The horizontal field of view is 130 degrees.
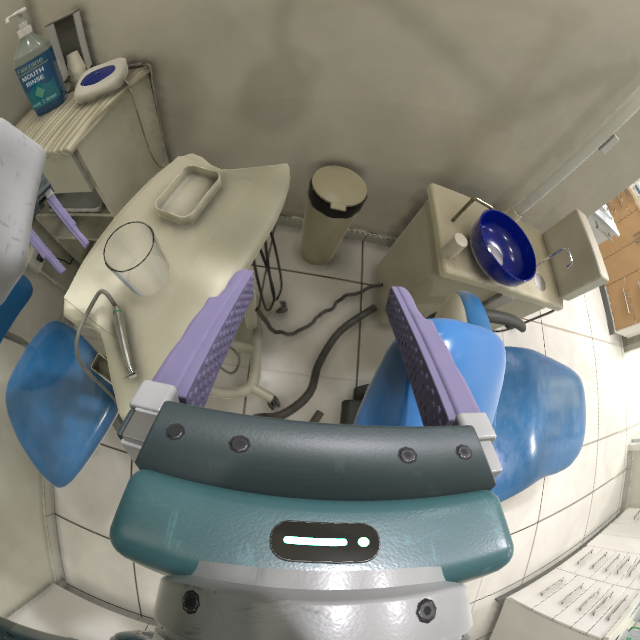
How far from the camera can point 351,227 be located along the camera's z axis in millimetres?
1302

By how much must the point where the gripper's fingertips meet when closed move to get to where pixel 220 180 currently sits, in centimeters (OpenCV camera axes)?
(-19.9, -26.1, 32.6)

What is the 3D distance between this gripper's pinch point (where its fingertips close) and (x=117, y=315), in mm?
396

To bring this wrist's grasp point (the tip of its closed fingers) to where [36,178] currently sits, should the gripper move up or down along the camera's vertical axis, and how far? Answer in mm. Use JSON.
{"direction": "up", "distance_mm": 92}

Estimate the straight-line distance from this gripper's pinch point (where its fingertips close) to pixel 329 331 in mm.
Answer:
1044

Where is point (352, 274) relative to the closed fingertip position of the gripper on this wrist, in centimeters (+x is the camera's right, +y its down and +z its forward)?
(15.2, -19.7, 114.8)

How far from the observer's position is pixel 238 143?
0.855 meters

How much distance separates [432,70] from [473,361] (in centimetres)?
82.9

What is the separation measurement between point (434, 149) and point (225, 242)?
0.792 m

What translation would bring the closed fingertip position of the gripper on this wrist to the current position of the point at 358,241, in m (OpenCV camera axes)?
(0.193, -0.378, 1.214)

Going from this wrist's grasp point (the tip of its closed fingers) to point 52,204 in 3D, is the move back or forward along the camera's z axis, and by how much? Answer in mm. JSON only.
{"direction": "forward", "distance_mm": 77}

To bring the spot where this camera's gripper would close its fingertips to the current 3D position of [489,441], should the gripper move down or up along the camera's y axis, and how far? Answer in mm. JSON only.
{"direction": "down", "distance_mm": 56}

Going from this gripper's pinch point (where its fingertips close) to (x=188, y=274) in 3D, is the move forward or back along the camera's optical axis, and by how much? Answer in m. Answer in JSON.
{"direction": "forward", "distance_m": 0.277}

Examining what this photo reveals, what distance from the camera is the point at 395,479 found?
0.051 m

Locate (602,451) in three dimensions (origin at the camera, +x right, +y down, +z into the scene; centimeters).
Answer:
(243.1, 113.2, 136.0)

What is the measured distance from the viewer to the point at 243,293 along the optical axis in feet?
0.463

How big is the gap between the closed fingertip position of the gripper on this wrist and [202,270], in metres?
0.356

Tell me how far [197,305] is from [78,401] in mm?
467

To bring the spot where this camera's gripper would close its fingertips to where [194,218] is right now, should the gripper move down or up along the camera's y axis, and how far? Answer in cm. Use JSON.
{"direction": "up", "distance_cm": 17.0}

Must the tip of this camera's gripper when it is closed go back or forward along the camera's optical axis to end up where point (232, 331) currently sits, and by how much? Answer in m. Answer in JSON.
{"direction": "back", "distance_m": 0.041}
